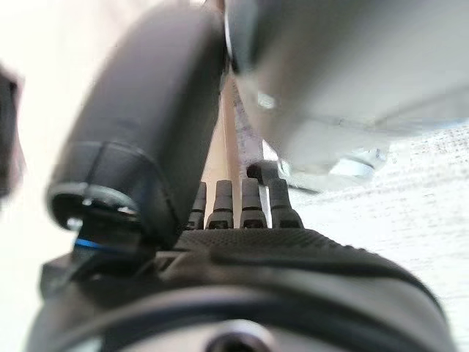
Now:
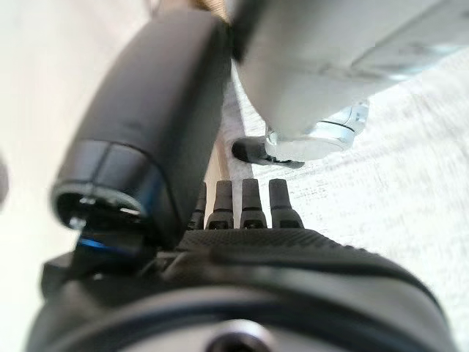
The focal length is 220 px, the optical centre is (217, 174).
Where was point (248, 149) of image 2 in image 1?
[263, 170]
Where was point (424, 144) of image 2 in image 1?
[457, 179]
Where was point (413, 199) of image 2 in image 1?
[443, 240]
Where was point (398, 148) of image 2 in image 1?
[427, 182]
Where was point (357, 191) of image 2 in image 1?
[379, 225]
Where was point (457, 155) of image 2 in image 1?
out of view
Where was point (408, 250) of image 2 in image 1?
[436, 297]
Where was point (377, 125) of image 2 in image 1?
[403, 155]
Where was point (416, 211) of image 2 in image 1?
[446, 253]
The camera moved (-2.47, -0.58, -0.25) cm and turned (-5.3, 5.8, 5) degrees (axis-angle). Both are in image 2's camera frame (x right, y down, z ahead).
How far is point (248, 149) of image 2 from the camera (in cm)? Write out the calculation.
Match in image 1: (263, 170)
Lens distortion: small
With the camera's turn undone = (263, 170) rotated by (5.3, -5.8, -5) degrees = (239, 147)
Parallax in x = 239 - 248 = -9 px, too small to triangulate
Depth ≈ 60.5 cm
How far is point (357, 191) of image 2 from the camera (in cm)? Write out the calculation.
Match in image 1: (379, 225)
Lens distortion: small
With the camera's turn undone = (379, 225) rotated by (5.3, -5.8, -5) degrees = (348, 189)
Parallax in x = 348 - 357 = -9 px, too small to triangulate
Depth ≈ 57.1 cm
